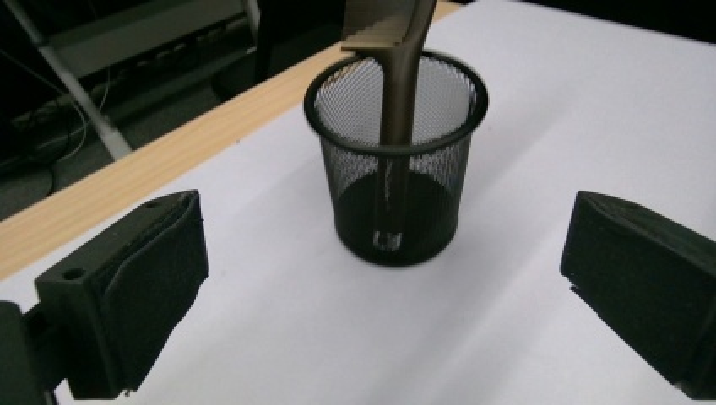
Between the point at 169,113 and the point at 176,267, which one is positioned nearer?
the point at 176,267

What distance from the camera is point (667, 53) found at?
0.368 m

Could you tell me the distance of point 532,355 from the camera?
0.189m

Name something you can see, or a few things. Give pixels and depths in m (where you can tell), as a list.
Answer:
- comb [402, 76]
- cup [394, 203]: 0.184 m

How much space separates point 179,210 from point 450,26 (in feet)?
1.463

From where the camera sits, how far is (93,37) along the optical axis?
127.2cm

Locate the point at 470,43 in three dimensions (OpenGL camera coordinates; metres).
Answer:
(0.126, 0.180, -0.411)

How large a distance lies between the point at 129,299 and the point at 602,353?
0.705 feet

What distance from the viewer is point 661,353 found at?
6.8 cm

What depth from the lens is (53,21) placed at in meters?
1.426

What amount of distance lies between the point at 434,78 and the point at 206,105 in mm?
1561

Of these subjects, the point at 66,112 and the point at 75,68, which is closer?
the point at 75,68

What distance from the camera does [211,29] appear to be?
193.0cm

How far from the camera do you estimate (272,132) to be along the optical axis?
1.079ft

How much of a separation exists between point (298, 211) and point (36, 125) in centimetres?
186.0

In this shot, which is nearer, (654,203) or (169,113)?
(654,203)

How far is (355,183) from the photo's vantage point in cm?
18.2

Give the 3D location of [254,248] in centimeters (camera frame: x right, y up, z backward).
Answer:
(-7.0, -3.1, -24.7)
